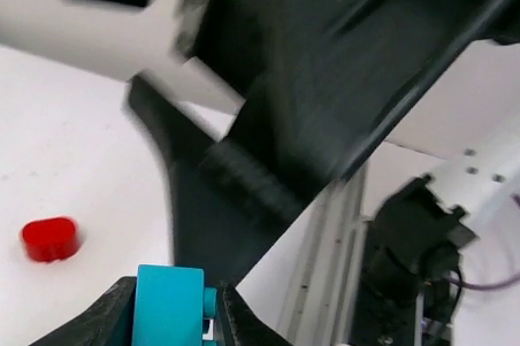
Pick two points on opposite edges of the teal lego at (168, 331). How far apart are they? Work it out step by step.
True size ≈ 1.6 cm
Edges: (132, 331), (205, 331)
Size in pixels = 205 - 132 = 73 px
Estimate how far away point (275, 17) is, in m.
0.100
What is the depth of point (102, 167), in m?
0.635
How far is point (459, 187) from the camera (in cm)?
41.0
